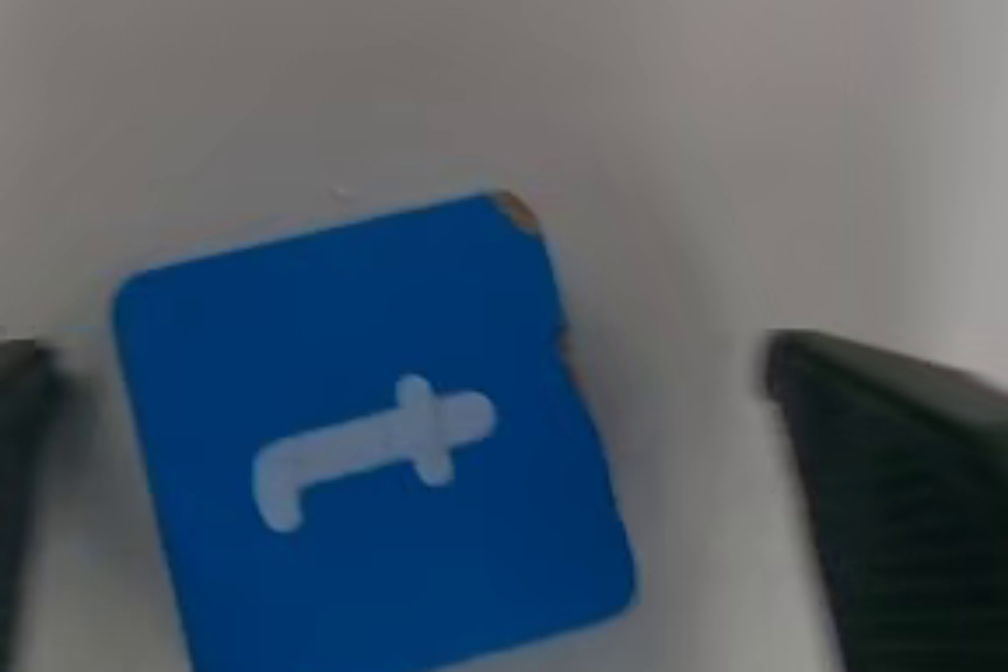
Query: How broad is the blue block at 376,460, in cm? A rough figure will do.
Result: 3 centimeters
